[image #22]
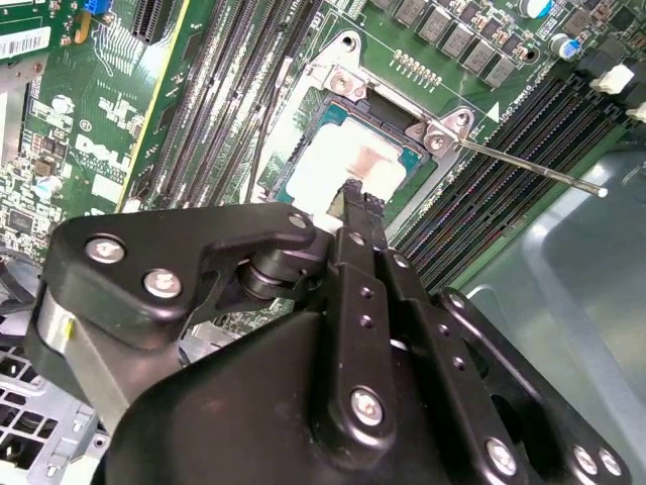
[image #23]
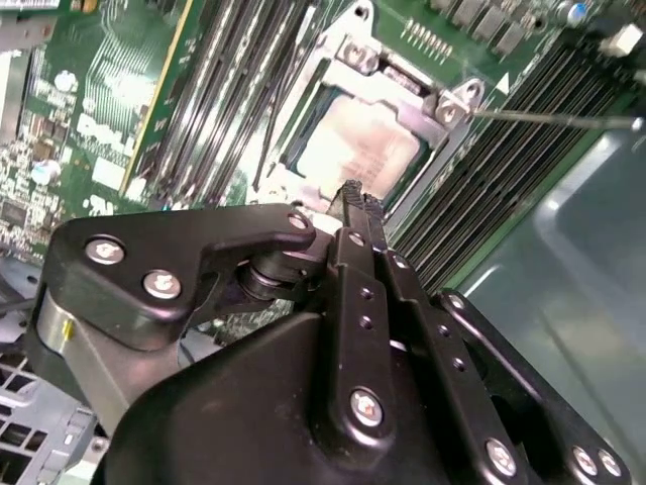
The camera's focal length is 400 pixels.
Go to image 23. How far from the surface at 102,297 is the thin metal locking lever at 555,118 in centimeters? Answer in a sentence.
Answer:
The distance from the thin metal locking lever at 555,118 to the surface at 102,297 is 18.4 centimeters.
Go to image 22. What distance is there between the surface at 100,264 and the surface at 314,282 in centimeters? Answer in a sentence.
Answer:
The estimated distance from the surface at 314,282 to the surface at 100,264 is 5.9 centimeters.
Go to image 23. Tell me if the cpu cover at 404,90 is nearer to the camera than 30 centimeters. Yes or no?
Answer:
yes
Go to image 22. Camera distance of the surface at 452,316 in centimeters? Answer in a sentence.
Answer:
The surface at 452,316 lies at roughly 11.0 centimeters from the camera.
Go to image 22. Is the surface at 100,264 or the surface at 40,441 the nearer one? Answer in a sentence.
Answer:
Looking at the surface at 100,264 and the surface at 40,441, the camera sits closer to the surface at 100,264.
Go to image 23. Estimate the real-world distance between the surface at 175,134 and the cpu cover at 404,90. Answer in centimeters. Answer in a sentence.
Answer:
The cpu cover at 404,90 lies at a distance from the surface at 175,134 of about 9.9 centimeters.
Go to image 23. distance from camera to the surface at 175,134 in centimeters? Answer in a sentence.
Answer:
The camera's distance to the surface at 175,134 comes out to 17.3 centimeters.
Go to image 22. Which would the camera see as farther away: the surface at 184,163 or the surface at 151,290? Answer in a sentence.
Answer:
Checking the surface at 184,163 against the surface at 151,290, the farther from the camera turns out to be the surface at 184,163.
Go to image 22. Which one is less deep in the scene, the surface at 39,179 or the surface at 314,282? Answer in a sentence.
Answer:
Between the surface at 39,179 and the surface at 314,282, the one more in the foreground is the surface at 314,282.
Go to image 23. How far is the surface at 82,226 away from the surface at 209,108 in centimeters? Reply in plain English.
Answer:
Straight-line distance, the surface at 82,226 to the surface at 209,108: 11.0 centimeters.
